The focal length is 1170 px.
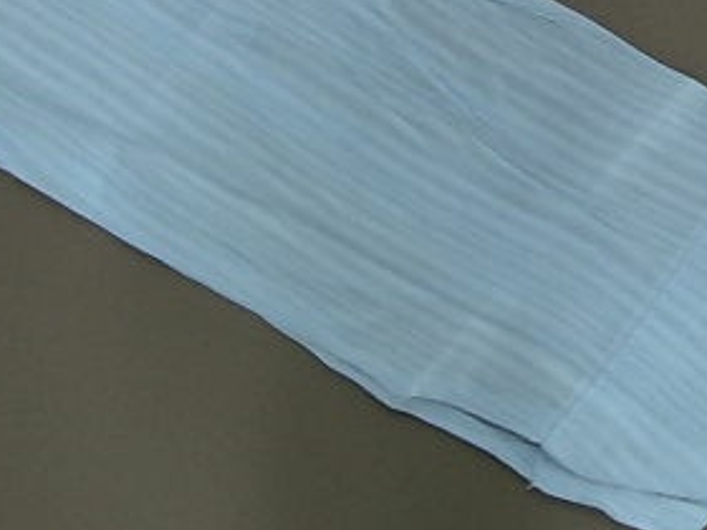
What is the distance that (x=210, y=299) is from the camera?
35.2 cm

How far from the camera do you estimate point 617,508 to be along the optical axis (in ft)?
1.078

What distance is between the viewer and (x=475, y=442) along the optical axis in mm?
338

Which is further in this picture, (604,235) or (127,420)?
(127,420)

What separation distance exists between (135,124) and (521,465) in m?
0.149

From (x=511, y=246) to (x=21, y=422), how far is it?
0.505ft

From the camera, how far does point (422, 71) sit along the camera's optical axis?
332mm

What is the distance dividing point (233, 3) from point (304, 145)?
0.046 metres

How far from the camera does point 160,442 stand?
0.358 metres

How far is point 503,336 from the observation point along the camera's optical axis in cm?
33.1

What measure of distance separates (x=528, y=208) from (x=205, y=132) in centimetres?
9.6

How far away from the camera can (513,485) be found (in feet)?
1.112

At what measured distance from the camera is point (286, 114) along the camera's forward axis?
341mm

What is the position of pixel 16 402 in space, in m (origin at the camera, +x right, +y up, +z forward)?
(-0.097, -0.040, 0.366)

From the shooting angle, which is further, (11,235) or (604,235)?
(11,235)

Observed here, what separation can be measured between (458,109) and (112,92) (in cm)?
10.1

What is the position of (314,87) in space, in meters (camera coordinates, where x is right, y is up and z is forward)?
(-0.011, 0.051, 0.339)

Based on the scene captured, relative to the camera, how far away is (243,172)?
34.5 cm

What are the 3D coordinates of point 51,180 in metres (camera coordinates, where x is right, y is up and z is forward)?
(-0.087, 0.025, 0.357)

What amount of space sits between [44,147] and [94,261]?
0.119ft

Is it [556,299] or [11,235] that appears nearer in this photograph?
[556,299]
